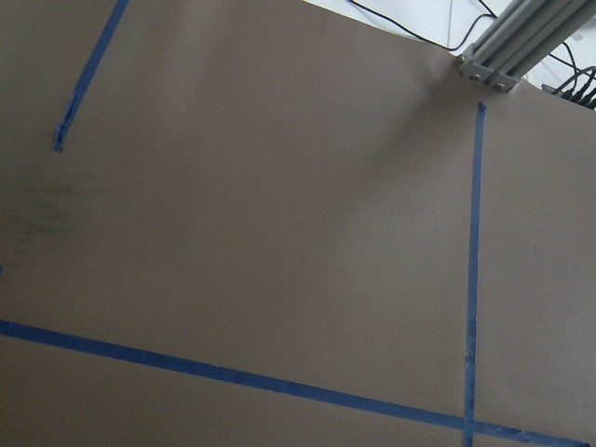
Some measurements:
Checking: how far is the spot at column 129, row 198 from my camera right now? A rough figure will do. Answer in a sentence.
Answer:
The depth is 36 centimeters.
What's the straight distance from the spot at column 570, row 142 over to the spot at column 545, row 186? A rough figure will do. Answer in a sentence.
Answer:
I'd say 8 centimeters.
Distance of the spot at column 46, row 54 from the lens? A rough figure will do. Tell me briefly.
Answer:
About 38 centimeters.
How far from the camera would you say the spot at column 570, row 142 is? A rough figure will do. Tell me briefly.
Answer:
52 centimeters or so.
Depth to the spot at column 259, row 274, please. A rough figure will do. Tell me briefly.
Answer:
About 37 centimeters from the camera.
What's the range from the camera to the spot at column 545, row 186? A rough figure will do. Answer in a sentence.
Answer:
It's roughly 48 centimeters from the lens.
